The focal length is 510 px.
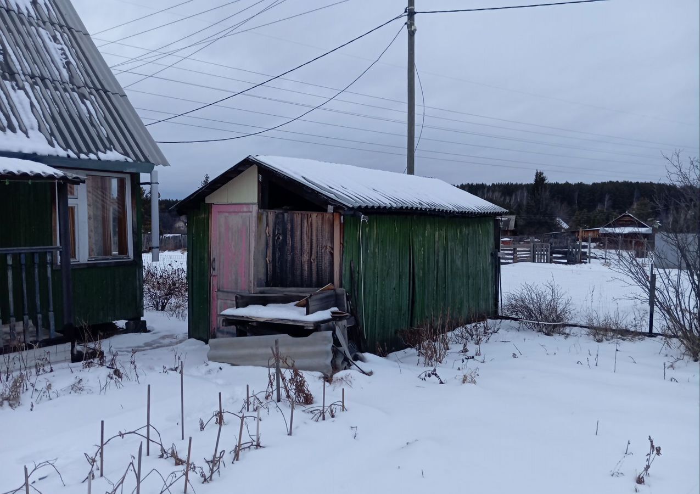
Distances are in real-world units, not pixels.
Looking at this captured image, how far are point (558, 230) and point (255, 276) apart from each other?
153ft

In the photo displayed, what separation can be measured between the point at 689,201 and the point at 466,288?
428cm

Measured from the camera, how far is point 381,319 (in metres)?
8.15

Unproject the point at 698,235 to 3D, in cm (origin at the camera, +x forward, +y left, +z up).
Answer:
(732, -498, 16)

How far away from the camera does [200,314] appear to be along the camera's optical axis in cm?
858

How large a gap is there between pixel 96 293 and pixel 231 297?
6.95 ft

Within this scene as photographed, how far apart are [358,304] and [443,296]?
2.67 m

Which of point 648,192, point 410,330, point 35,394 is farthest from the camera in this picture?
point 648,192

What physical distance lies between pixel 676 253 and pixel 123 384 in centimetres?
803

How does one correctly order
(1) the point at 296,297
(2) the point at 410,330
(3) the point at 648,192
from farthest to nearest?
(3) the point at 648,192 → (2) the point at 410,330 → (1) the point at 296,297

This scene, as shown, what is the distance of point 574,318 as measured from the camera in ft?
35.0

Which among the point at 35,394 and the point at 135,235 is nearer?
the point at 35,394

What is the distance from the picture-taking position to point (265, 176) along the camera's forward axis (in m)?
7.68

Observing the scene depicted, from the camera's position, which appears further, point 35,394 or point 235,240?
point 235,240

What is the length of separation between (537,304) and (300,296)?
5.47 meters

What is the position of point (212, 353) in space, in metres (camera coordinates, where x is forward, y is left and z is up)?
(7.05, 1.90, -1.47)

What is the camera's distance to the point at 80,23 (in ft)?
32.0

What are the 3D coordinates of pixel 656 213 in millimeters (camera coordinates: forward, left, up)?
(42781, -25549, 2770)

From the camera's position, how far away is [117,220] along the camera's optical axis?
841 cm

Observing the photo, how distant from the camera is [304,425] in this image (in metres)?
4.82

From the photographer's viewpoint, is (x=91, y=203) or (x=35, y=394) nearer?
(x=35, y=394)

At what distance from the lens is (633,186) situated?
7994 cm

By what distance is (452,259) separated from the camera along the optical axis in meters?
10.0
